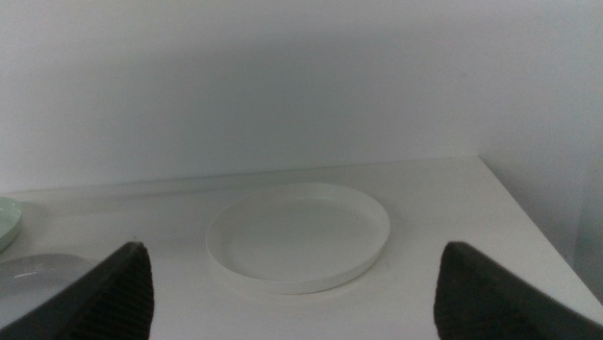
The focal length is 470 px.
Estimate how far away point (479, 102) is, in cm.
59.9
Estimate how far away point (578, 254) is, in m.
0.652
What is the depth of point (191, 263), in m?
0.468
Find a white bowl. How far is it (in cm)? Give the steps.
Position in the image: (299, 237)
Endpoints: (206, 238), (388, 238)
Size in the image = 388 - 206 = 182 px
Real size ~ 17.8 cm
Depth = focal length * real size / size in the image = 470 * 17.8 / 182 = 46.0 cm
